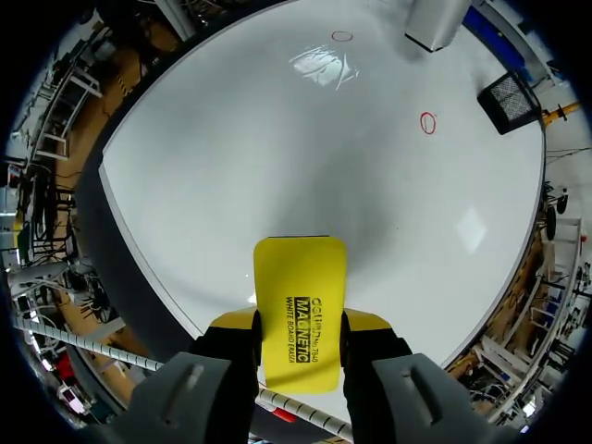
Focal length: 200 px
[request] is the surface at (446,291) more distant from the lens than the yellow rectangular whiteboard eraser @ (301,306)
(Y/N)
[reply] Y.
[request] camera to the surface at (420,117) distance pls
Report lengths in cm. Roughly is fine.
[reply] 16 cm.
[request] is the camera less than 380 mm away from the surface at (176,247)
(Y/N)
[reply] Y.
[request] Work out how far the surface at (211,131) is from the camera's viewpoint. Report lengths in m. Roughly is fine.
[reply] 0.17 m.
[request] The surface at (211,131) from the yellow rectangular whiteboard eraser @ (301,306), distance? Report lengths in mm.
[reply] 179 mm.
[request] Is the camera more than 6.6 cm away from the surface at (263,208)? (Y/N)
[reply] Y.
